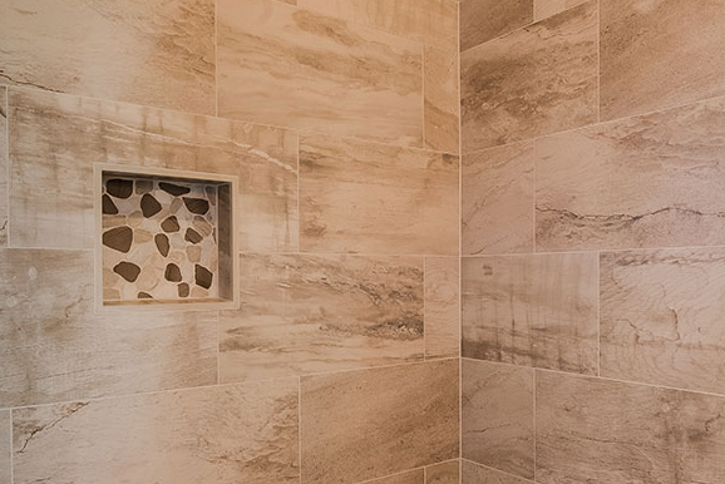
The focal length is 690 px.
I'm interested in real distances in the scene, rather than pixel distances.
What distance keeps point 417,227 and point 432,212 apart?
60 mm

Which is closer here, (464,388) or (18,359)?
(18,359)

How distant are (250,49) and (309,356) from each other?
2.17 ft

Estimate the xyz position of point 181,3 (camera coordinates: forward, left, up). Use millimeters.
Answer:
(1357, 347, 464)

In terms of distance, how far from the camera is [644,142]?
4.32 ft

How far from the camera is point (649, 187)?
1305 mm

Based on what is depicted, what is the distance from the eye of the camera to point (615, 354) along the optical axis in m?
1.36

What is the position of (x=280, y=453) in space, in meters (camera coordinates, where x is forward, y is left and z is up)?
(1.46, 0.17, -0.44)

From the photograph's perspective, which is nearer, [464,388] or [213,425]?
[213,425]

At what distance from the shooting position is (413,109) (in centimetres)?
168

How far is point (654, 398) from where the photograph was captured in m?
1.29

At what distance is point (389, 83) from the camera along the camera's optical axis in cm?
164

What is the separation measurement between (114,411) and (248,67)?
0.72 m

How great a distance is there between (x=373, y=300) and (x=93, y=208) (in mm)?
643

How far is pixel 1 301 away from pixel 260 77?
65cm

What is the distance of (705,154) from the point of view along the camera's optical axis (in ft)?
3.97

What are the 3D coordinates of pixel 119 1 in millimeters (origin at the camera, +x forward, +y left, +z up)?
(1288, 439, 440)

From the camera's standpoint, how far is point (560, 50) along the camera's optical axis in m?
1.50

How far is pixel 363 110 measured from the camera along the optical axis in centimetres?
160

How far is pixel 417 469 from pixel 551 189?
0.75 m
